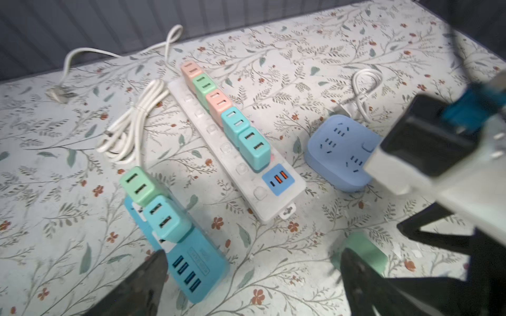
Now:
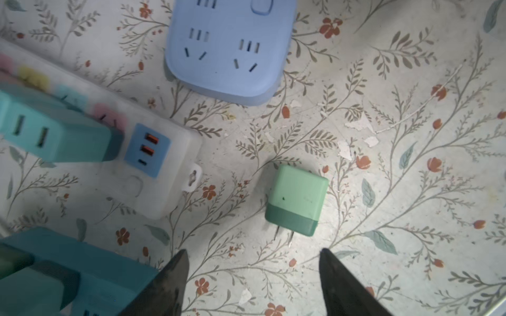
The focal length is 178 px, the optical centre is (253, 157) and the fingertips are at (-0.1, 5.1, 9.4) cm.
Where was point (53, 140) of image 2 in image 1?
[262, 149]
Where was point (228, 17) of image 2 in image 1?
[348, 143]
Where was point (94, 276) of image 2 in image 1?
[202, 235]
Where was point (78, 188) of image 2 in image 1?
[206, 177]
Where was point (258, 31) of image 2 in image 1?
[363, 157]
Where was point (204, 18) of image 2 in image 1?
[336, 138]
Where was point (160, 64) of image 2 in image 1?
[292, 142]
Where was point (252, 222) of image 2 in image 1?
[317, 265]
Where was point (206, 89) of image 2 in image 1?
[323, 167]
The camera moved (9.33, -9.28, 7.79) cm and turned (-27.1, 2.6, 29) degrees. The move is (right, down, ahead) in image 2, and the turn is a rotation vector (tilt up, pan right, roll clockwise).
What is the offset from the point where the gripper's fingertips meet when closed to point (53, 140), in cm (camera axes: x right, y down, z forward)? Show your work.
Same point in image 1: (262, 149)
Lens distortion: small
Corrected for the turn = (262, 149) rotated by (27.1, -2.6, -29) degrees = (226, 58)
Parallax in x = 226 - 53 = 173 px
Pixels from centre = 226 - 253 = -27 px
Depth = (focal length * move right - pixels from centre * move ahead) / parallax = (178 * 9.33 - (-27) * 7.79) / 173 = (1660.74 - (-210.33)) / 173 = 1871.07 / 173 = 10.8 cm
Right of the camera = (x - centre x) * depth / focal length = (53 - 253) * 10.8 / 178 = -12.1 cm
Down from the camera = (y - centre y) * depth / focal length = (140 - 157) * 10.8 / 178 = -1.0 cm
From the fingertips = (right, down, depth) - fingertips = (-12.1, -1.0, 10.8) - (-0.1, 5.1, 9.4) = (-12.0, -6.1, 1.4) cm
Would the fingertips close on that exact spot? no
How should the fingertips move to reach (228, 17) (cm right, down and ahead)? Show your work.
Same point in image 1: (348, 143)
Lens distortion: small
Corrected for the turn = (348, 143) rotated by (27.1, -2.6, -29) degrees = (313, -4)
Parallax in x = 313 - 228 = 85 px
Pixels from centre = 313 - 253 = 60 px
Depth = (focal length * move right - pixels from centre * move ahead) / parallax = (178 * 9.33 - 60 * 7.79) / 85 = (1660.74 - 467.4) / 85 = 1193.34 / 85 = 14.0 cm
Right of the camera ~ -2.0 cm
Down from the camera ~ -10.4 cm
From the fingertips = (right, down, depth) - fingertips = (-2.0, -10.4, 14.0) - (-0.1, 5.1, 9.4) = (-1.9, -15.5, 4.6) cm
Would the fingertips close on that exact spot? no
